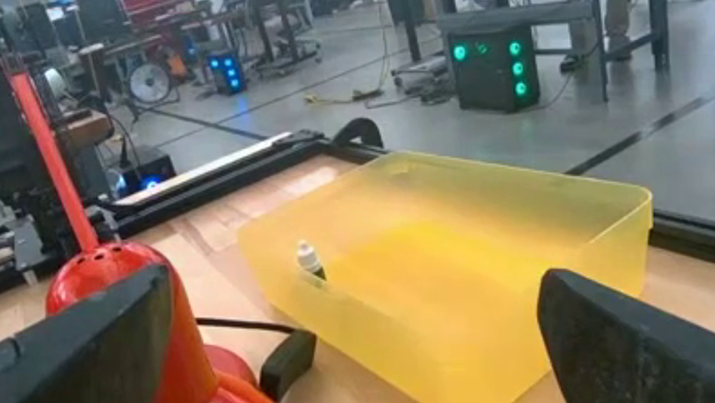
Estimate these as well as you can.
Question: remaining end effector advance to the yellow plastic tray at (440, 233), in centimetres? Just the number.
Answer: 38.8

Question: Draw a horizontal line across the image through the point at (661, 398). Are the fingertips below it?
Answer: no

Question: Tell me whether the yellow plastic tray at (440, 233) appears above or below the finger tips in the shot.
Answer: above

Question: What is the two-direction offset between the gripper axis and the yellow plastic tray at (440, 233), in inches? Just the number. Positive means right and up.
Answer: [+4.3, -5.8]

